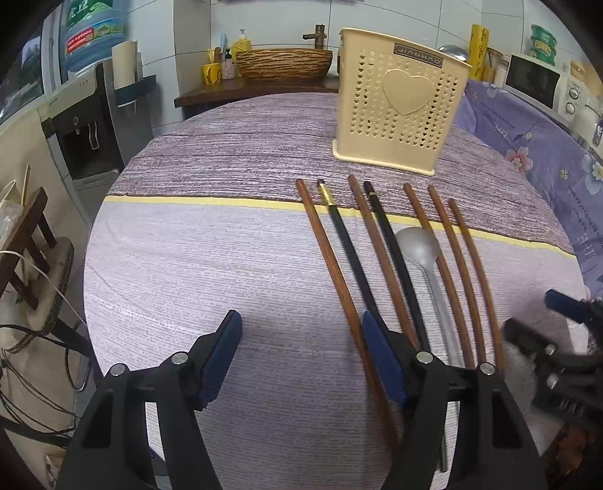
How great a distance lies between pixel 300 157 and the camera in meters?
0.246

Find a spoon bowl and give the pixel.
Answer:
(454, 53)

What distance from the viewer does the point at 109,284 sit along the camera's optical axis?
0.425ft

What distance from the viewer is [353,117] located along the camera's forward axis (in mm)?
207

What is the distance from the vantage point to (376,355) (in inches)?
3.69

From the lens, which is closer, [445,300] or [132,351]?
[132,351]

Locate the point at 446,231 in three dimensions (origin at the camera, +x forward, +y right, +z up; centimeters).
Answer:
(17.8, 12.9, 1.9)

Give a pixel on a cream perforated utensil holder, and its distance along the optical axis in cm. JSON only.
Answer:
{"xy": [400, 98], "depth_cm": 17.9}

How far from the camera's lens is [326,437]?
84mm

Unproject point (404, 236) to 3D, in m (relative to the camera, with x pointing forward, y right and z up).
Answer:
(0.170, 0.081, 0.013)

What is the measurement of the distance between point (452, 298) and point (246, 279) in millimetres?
140

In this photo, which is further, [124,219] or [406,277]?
[124,219]

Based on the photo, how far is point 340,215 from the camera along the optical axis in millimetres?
184

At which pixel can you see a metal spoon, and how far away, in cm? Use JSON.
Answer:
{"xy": [418, 245], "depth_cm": 16.4}

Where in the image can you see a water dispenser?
[87,113]

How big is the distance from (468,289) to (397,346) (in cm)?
10.1

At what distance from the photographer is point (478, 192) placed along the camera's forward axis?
9.31 inches

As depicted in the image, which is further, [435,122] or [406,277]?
[435,122]

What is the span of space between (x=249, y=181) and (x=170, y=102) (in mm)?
828

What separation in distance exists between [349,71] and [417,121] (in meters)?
0.090

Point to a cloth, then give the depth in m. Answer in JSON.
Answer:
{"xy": [226, 158], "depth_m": 0.243}

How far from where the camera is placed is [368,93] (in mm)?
182
